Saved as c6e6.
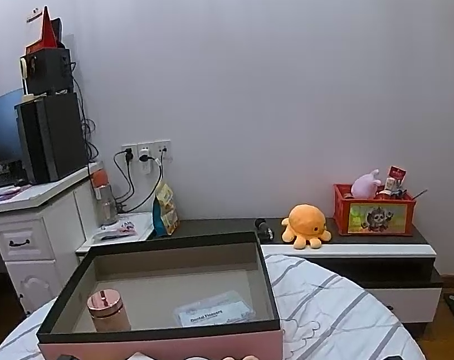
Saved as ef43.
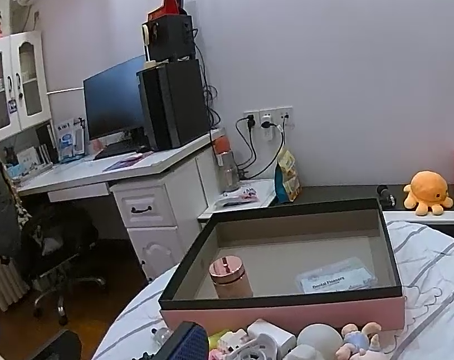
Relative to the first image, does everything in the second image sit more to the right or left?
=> Right.
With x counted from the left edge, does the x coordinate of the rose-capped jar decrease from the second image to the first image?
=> Yes.
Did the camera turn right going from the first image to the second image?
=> No.
